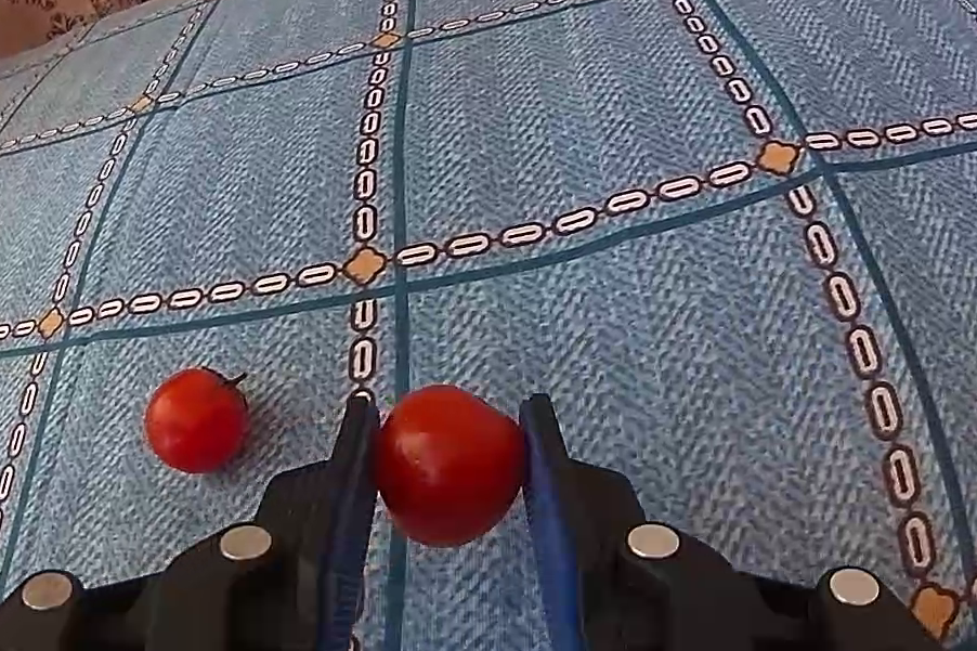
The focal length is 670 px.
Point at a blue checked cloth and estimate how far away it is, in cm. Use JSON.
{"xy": [843, 251], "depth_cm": 15.2}
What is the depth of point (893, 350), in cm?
13.1
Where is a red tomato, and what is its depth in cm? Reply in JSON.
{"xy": [452, 461], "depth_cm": 10.6}
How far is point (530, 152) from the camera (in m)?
0.211
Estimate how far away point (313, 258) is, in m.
0.204
